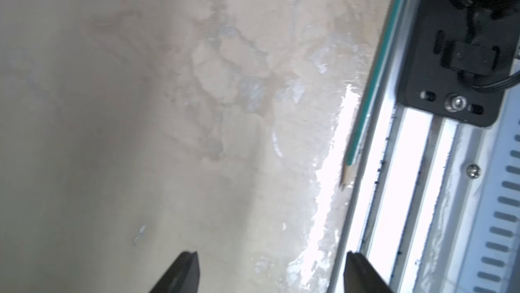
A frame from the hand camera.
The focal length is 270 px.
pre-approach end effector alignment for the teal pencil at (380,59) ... 7.3 cm to the right and 3.6 cm up
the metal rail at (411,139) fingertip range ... 14.1 cm
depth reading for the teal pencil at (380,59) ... 18.8 cm
